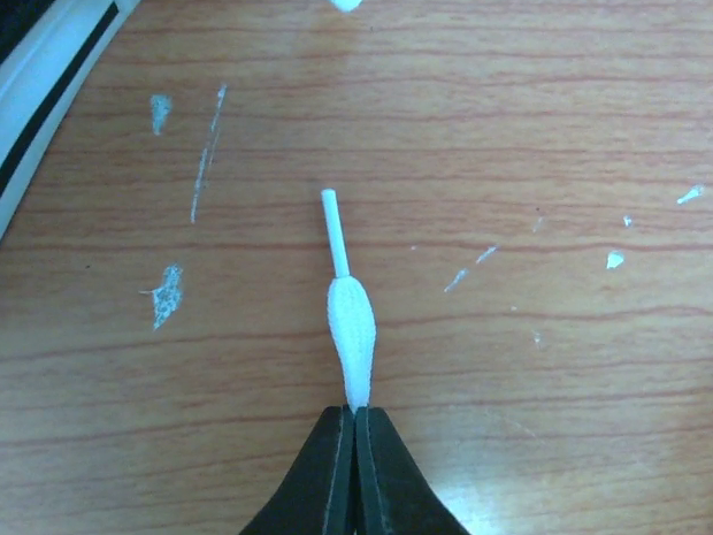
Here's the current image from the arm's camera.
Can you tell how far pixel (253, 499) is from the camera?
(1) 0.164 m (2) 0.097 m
2
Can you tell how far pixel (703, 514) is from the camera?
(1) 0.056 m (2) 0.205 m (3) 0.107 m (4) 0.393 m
3
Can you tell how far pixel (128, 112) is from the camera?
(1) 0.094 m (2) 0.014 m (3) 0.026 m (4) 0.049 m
1
